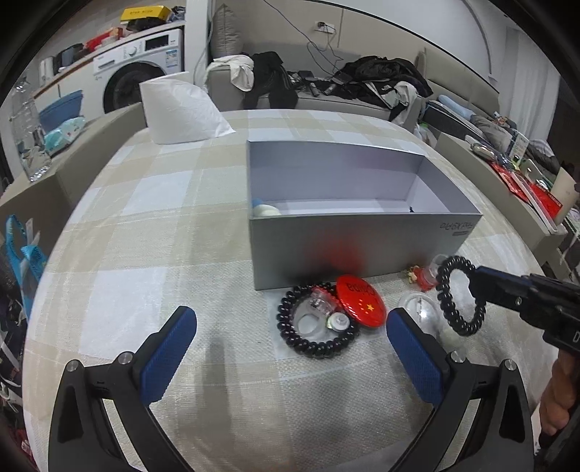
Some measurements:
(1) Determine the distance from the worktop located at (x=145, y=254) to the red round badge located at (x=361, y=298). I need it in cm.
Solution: 16.7
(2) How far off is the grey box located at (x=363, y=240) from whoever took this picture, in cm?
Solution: 12.6
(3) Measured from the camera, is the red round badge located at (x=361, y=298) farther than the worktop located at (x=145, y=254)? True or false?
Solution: False
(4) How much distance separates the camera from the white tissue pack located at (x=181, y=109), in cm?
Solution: 27.1
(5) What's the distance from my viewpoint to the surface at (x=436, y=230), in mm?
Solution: 130
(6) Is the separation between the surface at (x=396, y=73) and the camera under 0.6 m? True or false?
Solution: False
